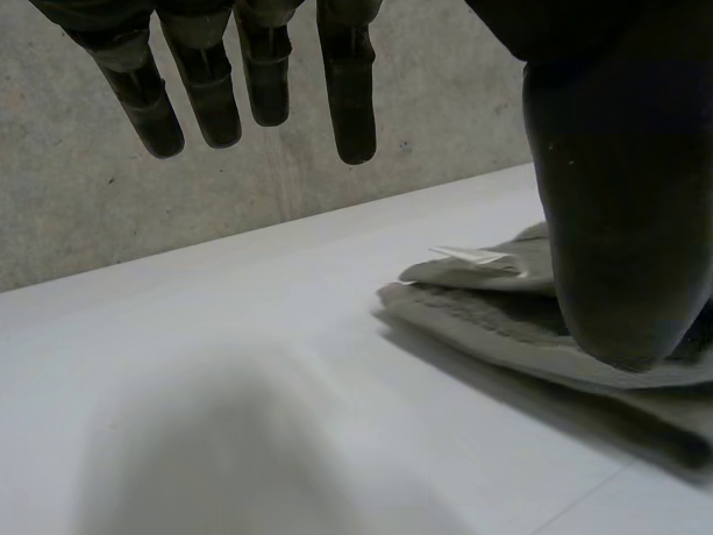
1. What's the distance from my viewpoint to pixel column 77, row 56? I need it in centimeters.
About 49.7 cm.
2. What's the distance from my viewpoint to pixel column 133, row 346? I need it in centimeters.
About 33.8 cm.
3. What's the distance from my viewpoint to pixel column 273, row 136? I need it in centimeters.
About 62.1 cm.
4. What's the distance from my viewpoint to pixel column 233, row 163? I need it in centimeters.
About 60.4 cm.
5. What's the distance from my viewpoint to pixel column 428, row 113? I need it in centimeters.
About 72.9 cm.
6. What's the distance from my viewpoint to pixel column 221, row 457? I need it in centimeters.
About 21.4 cm.
